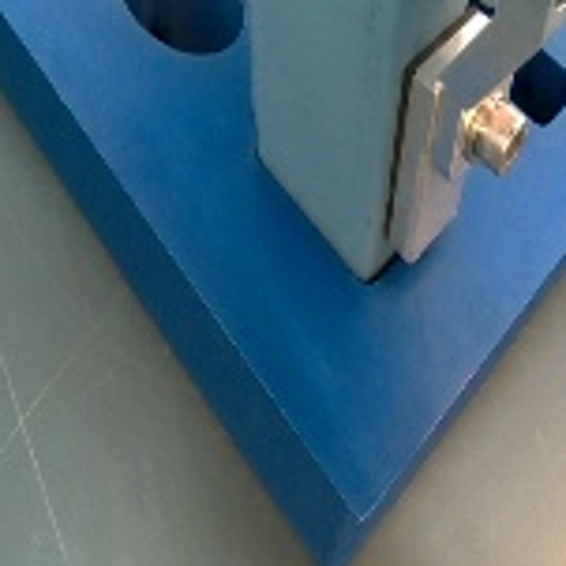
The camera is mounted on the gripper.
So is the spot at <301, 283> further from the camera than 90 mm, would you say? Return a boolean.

true

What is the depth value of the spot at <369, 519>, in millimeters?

121 mm

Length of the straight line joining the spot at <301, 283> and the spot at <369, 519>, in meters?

0.043 m

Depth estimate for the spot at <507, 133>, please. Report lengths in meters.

0.104 m

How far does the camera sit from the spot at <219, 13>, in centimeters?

19.5 cm

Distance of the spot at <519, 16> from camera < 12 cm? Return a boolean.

true

